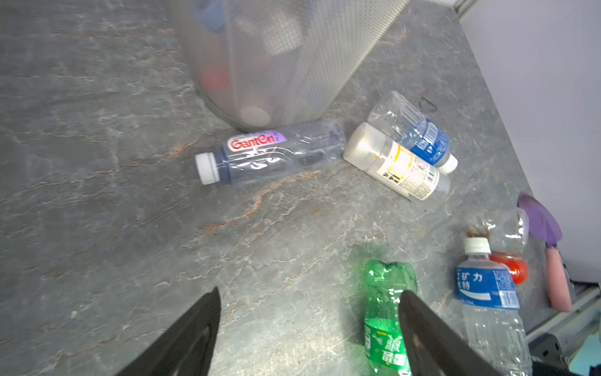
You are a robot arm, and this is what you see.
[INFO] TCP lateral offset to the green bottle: right by 104 millimetres
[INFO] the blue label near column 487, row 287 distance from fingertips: 326 millimetres
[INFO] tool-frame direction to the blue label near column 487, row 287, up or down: down
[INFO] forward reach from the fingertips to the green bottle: 117 millimetres
